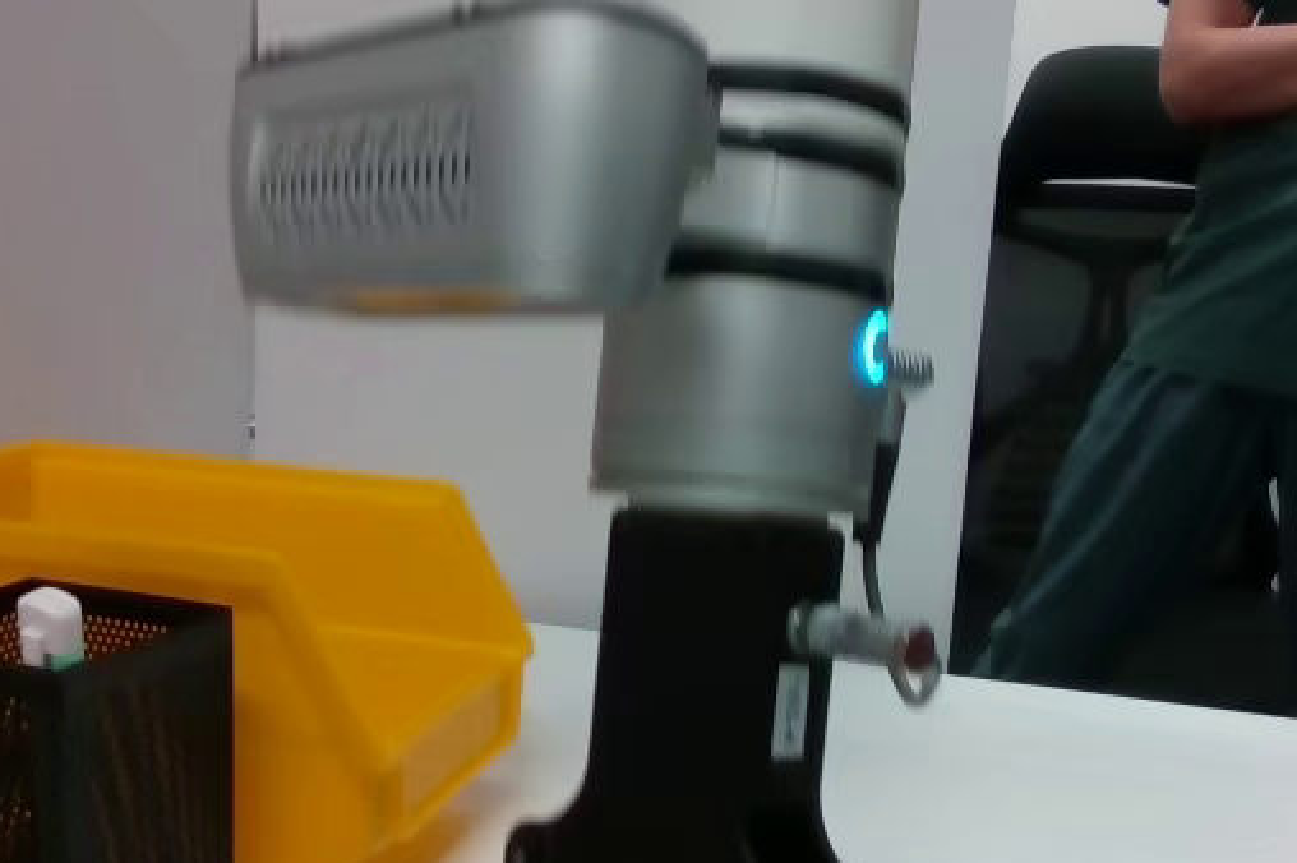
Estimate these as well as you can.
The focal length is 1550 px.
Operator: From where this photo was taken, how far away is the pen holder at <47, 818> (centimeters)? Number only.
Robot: 38.6
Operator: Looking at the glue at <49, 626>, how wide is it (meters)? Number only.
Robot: 0.015
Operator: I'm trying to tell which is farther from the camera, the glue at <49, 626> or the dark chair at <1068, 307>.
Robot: dark chair
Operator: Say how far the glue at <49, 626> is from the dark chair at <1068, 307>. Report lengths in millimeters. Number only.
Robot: 2106
